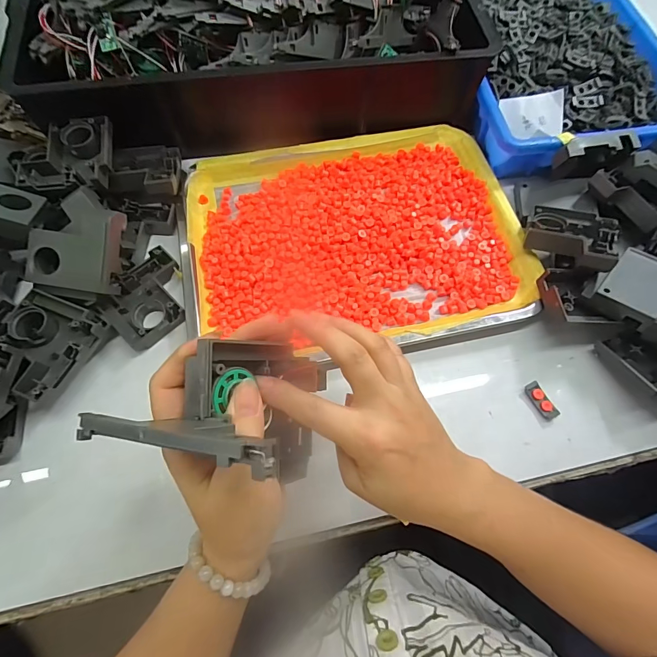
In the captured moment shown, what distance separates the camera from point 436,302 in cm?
38.5

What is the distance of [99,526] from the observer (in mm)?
305

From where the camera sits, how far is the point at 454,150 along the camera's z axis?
457 millimetres

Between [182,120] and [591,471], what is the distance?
0.534m

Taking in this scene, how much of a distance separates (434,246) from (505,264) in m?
0.076

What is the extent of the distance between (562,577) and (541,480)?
91 millimetres

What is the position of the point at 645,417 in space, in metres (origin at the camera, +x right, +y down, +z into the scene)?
(0.294, 0.082, 0.352)

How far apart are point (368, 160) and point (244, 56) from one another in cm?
16.3

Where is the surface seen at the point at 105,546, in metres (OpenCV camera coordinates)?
(-0.176, 0.172, 0.300)

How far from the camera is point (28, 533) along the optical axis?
0.303 metres

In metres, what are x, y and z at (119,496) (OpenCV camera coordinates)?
(-0.171, 0.138, 0.312)

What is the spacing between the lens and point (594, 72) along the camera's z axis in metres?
0.467

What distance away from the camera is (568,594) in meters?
0.255

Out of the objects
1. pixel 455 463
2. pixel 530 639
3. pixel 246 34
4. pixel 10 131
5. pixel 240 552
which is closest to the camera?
pixel 240 552

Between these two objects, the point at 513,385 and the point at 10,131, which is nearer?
the point at 513,385

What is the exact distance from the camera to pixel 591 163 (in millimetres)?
412

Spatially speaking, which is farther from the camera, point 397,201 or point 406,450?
point 397,201

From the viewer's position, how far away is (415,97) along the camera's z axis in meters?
0.433

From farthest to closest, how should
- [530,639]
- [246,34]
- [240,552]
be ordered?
[246,34], [530,639], [240,552]

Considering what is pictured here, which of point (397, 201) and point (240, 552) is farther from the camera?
point (397, 201)

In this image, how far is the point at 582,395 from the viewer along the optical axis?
353 mm

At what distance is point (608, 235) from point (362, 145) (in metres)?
0.274

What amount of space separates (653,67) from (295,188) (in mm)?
463
